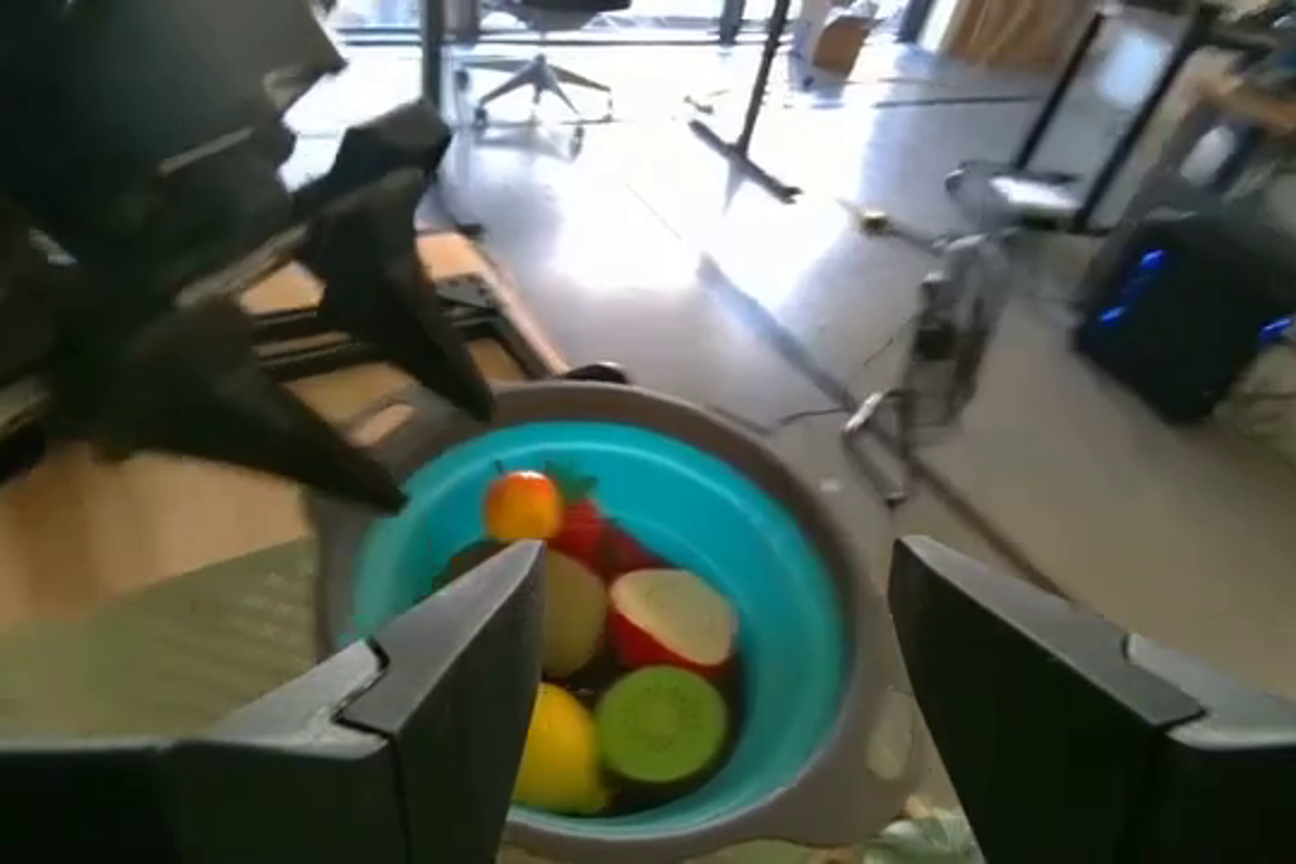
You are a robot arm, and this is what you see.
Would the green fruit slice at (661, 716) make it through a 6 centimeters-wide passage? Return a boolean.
true
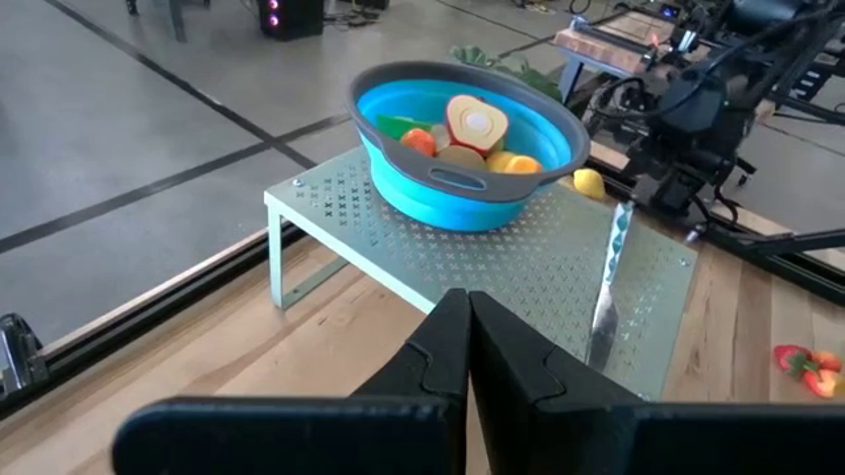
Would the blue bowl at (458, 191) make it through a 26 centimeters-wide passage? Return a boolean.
true
